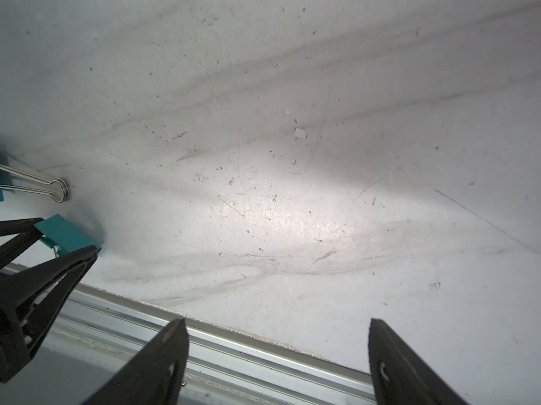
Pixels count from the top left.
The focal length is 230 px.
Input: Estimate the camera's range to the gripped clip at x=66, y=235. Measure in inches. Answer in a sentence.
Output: The depth of the gripped clip at x=66, y=235 is 8.5in.
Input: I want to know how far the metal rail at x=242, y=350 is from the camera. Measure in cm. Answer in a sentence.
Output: The depth of the metal rail at x=242, y=350 is 22.9cm.
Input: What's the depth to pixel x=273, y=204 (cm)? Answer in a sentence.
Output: Pixel x=273, y=204 is at a depth of 17.4cm.
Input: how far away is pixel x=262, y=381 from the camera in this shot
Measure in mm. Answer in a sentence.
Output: In camera coordinates, pixel x=262, y=381 has a depth of 238mm.
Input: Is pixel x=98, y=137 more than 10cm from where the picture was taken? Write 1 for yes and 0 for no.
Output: 1
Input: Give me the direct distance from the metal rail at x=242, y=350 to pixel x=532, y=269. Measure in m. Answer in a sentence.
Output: The distance from the metal rail at x=242, y=350 to pixel x=532, y=269 is 0.241m.
